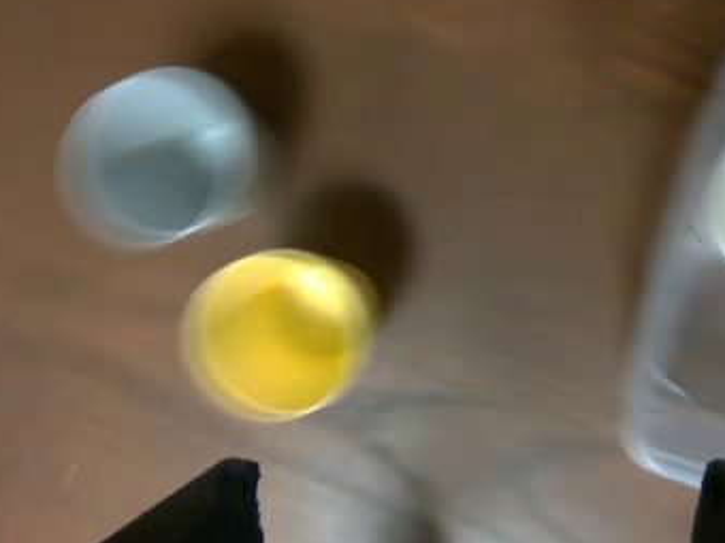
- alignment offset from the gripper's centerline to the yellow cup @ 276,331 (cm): left: 10.1, down: 12.5
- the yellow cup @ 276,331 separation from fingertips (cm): 28.7
